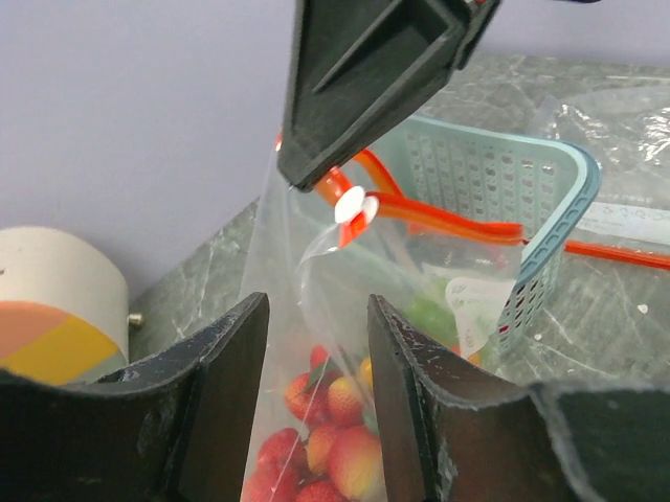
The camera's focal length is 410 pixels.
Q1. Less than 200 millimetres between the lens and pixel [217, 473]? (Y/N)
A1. Y

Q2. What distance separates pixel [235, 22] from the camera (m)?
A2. 0.653 metres

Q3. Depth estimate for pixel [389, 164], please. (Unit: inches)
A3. 21.7 inches

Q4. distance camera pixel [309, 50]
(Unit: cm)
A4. 15.4 centimetres

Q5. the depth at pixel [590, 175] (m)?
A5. 0.337 metres

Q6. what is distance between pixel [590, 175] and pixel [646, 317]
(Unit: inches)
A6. 7.2 inches

